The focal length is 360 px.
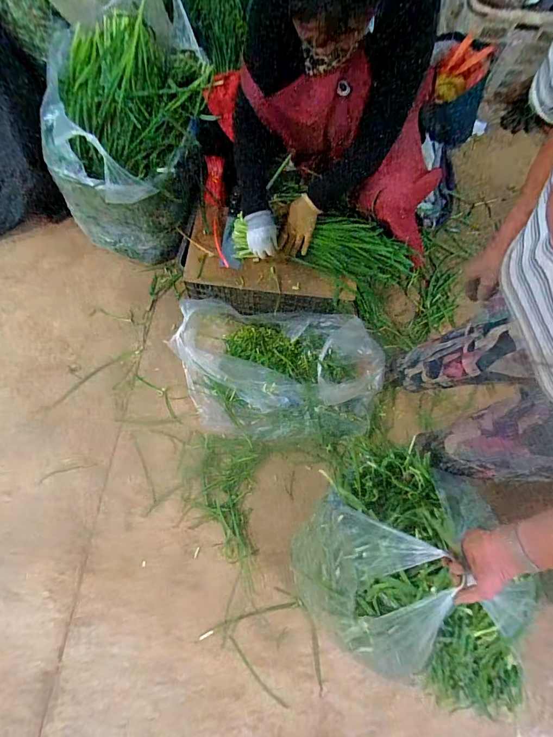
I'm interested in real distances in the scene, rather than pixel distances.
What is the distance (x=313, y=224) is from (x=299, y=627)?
3.925 feet

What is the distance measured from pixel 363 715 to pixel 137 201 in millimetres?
1633

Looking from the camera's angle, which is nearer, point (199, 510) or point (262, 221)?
point (262, 221)

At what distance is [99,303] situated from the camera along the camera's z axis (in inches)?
54.12

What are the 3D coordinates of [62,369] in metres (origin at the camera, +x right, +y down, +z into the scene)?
(-0.755, 0.003, 1.278)

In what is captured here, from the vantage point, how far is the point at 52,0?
38.87 inches

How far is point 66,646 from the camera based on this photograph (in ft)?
3.543

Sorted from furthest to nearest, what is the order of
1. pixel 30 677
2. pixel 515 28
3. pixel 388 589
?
pixel 515 28, pixel 30 677, pixel 388 589

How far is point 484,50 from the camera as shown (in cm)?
155.5

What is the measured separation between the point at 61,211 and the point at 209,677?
5.709 feet

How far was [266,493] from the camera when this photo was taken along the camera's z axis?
1205 mm

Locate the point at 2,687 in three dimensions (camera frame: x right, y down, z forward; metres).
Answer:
(-0.793, 0.926, 1.051)

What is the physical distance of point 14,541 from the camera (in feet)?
3.751

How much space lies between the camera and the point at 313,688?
3.508 feet

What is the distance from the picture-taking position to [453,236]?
1.533 meters

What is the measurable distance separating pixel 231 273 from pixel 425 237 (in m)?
0.914

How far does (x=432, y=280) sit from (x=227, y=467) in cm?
107.0

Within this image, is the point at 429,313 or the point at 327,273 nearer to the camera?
the point at 327,273

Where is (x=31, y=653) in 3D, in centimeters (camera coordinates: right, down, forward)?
(-72.6, 84.5, 107.4)

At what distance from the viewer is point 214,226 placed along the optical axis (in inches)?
45.63

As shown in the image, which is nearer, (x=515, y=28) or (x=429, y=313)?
(x=429, y=313)

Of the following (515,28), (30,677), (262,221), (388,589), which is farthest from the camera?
(515,28)

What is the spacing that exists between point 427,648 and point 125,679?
0.916 metres
